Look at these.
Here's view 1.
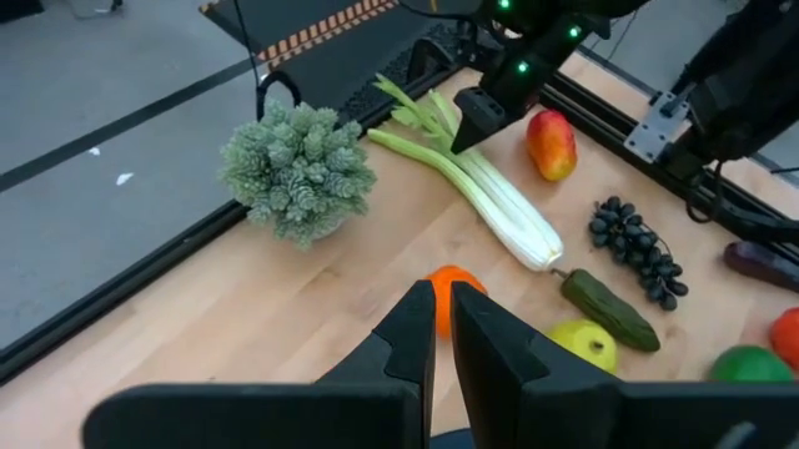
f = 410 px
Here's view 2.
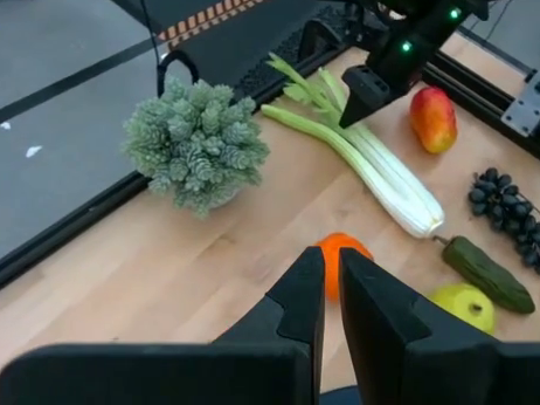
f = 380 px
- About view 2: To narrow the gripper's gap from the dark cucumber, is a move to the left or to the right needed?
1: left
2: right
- 2
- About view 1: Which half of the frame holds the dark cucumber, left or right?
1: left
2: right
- 2
